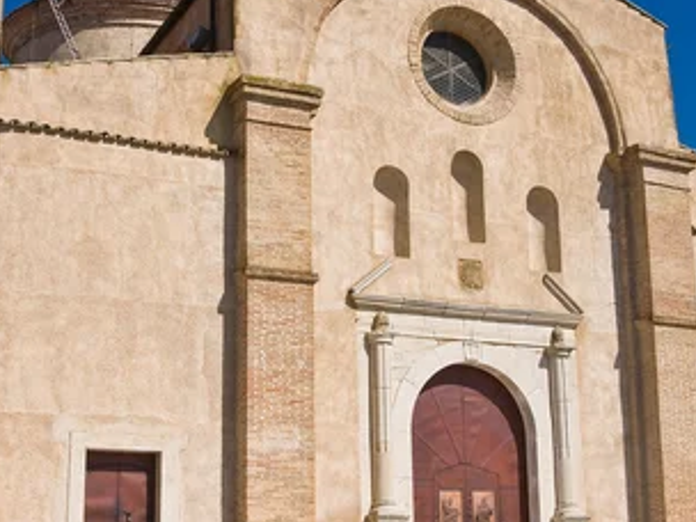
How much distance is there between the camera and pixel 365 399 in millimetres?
16789

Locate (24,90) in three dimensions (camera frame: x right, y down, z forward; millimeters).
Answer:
(-4020, -2116, 15408)

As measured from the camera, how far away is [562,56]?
1992 cm

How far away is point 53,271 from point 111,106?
2346 mm

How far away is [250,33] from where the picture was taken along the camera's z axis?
1708 centimetres

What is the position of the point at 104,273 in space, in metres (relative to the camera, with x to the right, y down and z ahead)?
(-3.01, 0.16, 15.31)

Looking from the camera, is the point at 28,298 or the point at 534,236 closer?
the point at 28,298

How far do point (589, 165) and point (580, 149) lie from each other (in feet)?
0.96

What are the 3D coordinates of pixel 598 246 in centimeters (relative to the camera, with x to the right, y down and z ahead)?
(387, -23, 1933)

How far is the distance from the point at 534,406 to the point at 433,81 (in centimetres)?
514

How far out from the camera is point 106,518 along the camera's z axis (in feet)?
49.0

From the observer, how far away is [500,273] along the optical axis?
1826cm

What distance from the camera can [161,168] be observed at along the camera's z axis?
52.7 feet

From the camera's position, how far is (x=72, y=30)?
2825cm

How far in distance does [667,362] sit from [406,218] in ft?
15.0

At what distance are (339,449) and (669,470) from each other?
5.17m

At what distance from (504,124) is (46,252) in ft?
24.5

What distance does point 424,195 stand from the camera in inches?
708

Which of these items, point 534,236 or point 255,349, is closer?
point 255,349

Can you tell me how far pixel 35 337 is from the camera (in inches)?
580

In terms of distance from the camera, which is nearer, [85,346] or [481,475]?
[85,346]
